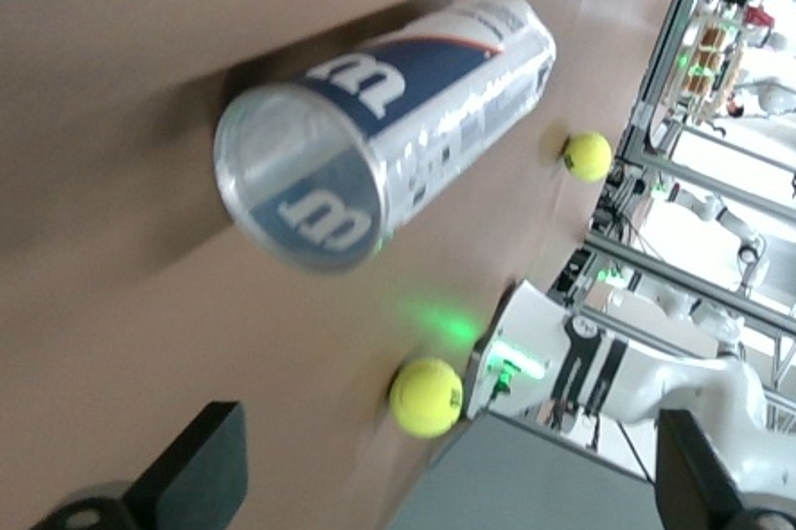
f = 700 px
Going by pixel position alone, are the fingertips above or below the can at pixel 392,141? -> below
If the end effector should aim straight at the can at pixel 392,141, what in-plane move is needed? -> 28 mm left, 69 mm up
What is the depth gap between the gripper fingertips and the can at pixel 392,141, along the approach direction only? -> 101 mm
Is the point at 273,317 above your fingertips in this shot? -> yes
